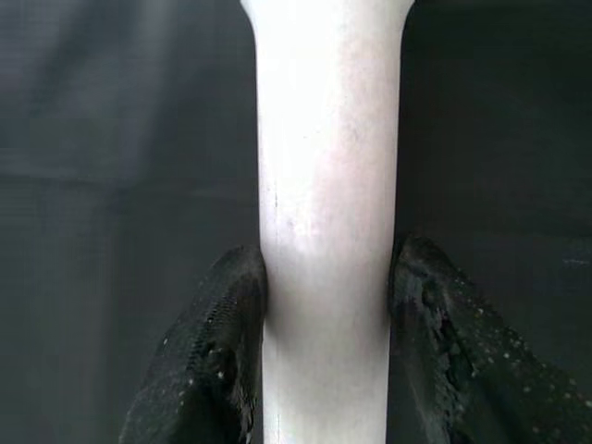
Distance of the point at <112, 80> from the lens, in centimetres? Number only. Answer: 13.1
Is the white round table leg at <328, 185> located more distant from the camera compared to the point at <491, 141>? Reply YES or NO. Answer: NO
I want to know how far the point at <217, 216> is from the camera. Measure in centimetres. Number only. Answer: 12.6
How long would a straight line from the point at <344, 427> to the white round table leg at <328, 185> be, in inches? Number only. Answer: 2.3
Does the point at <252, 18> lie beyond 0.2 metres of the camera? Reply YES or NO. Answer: NO
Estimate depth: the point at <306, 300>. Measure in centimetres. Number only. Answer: 8.4
